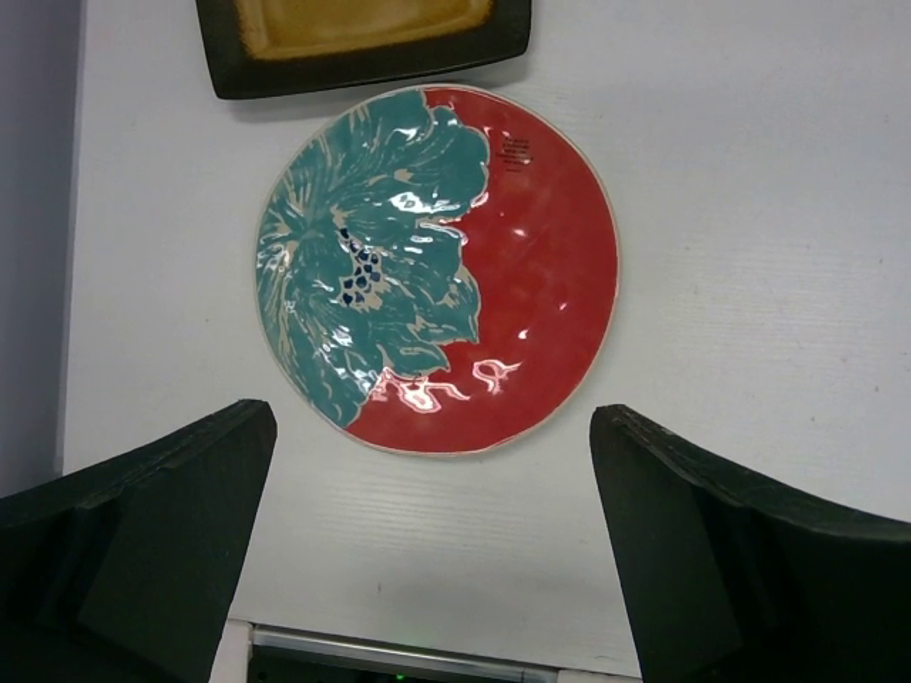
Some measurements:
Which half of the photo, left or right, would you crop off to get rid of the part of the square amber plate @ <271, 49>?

left

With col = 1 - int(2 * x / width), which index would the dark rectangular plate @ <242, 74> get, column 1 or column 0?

column 1

